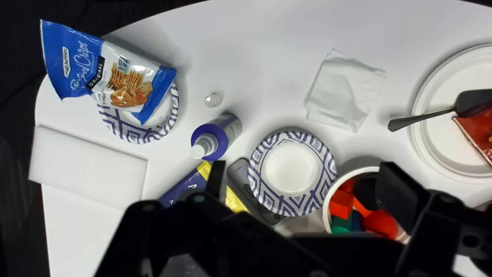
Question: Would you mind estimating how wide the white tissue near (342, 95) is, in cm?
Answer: About 10.5 centimeters.

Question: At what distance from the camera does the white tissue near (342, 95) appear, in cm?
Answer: About 48.0 centimeters.

